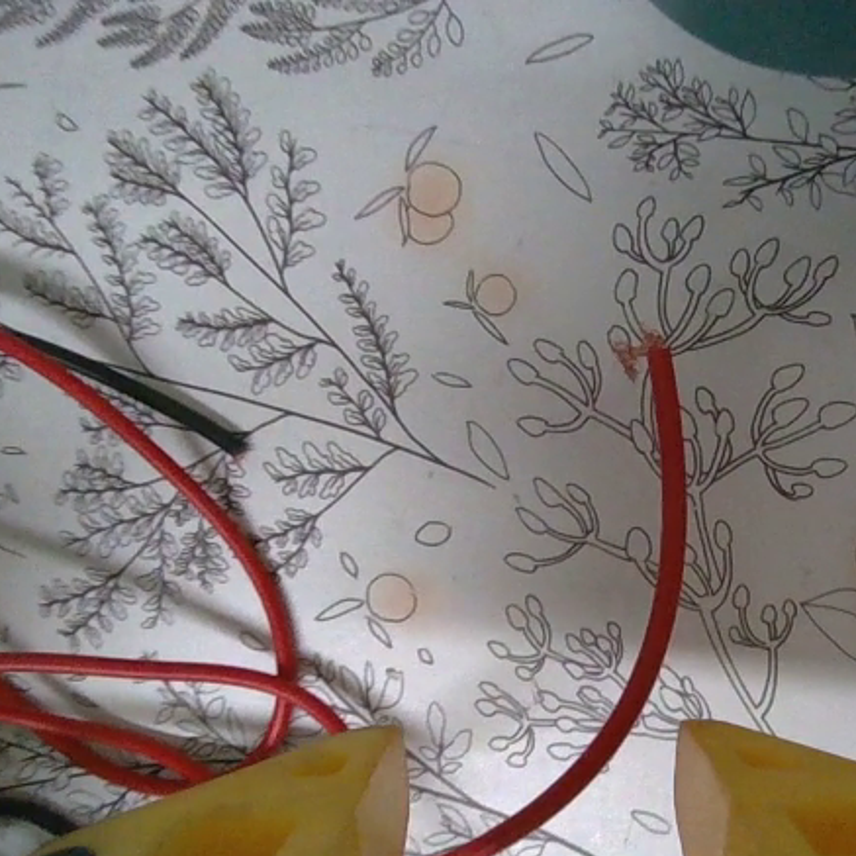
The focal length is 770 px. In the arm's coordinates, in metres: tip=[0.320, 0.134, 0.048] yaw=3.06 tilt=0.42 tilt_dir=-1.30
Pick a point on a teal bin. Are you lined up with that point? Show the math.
Teal bin: at (808, 38)
Spot straight below the gripper: (572, 669)
Gap right in the picture: about 0.038 m
Gap up in the picture: about 0.099 m
Picture right, in the arm's axes = (cos(yaw), sin(yaw)) = (cos(3.06), sin(3.06)) = (-0.997, 0.082)
Picture up, in the arm's axes = (-sin(yaw), cos(yaw)) = (-0.082, -0.997)
Move = gap right * picture right + gap up * picture up = 0.038 * (-0.997, 0.082) + 0.099 * (-0.082, -0.997) = (-0.046, -0.096) m
Target = tip + move = (0.320, 0.134) + (-0.046, -0.096) = (0.274, 0.038) m
Length of the move = sqrt((-0.046)^2 + (-0.096)^2) = 0.106 m
Lined up (within 0.02 m)? 0.106 >= 0.02, so no
